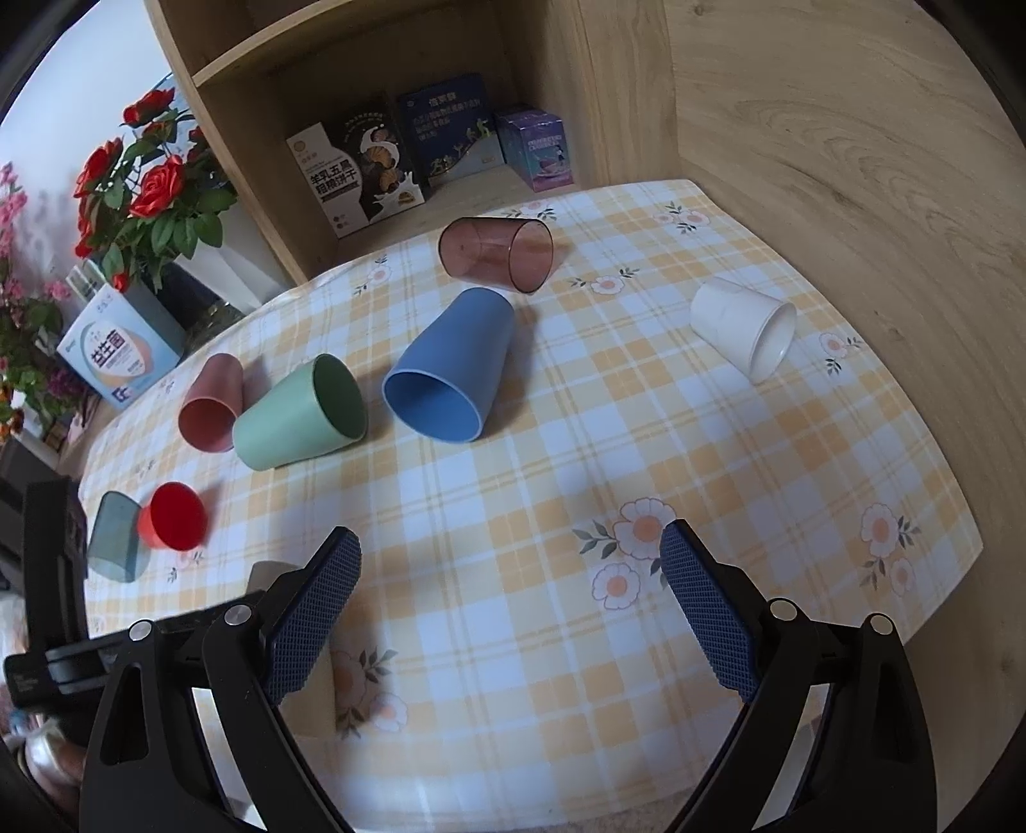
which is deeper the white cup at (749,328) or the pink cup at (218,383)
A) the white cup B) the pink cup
B
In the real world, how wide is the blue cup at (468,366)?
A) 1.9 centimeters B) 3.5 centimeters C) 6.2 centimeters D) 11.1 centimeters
C
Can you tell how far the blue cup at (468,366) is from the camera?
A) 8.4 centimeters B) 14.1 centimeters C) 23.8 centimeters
C
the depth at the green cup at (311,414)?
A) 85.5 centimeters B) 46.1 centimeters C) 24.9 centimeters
C
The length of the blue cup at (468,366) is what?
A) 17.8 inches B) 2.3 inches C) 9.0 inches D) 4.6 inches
D
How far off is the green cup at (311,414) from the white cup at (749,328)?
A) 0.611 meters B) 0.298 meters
B
